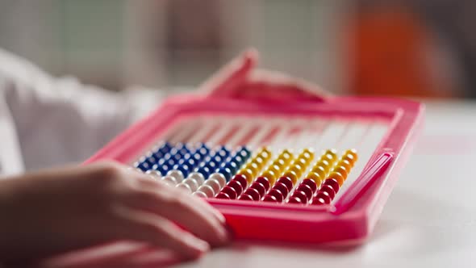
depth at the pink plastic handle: 56.6 cm.
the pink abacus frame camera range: 54.2 cm.
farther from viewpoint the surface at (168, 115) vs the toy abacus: The surface at (168, 115).
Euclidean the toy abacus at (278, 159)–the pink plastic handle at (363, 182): 9.6 cm.
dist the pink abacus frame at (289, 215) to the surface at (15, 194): 15.9 cm.
